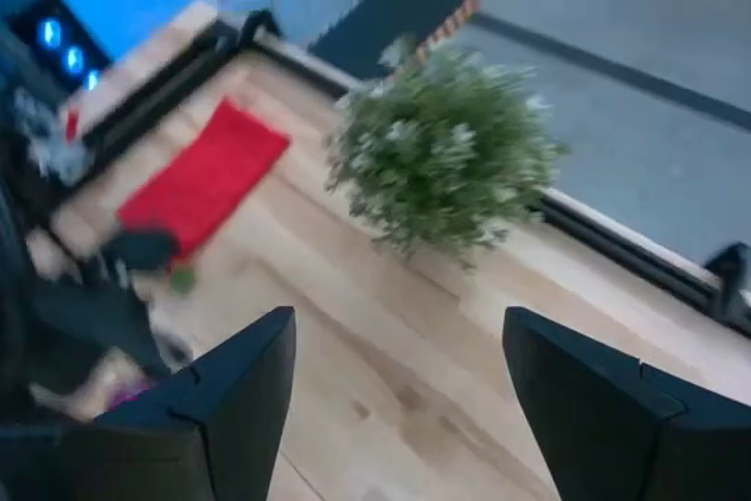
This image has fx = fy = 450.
**Question:** Along the gripper's axis, how far is the plant at (444, 148) ahead of the jaws?
A: 19.2 inches
B: 4.7 inches
C: 9.5 inches
**Answer:** C: 9.5 inches

**Question:** Estimate how far the plant at (444, 148) sits to the left or right of the gripper tips.
A: 1.8 inches to the right
B: 1.8 inches to the left
**Answer:** A: 1.8 inches to the right

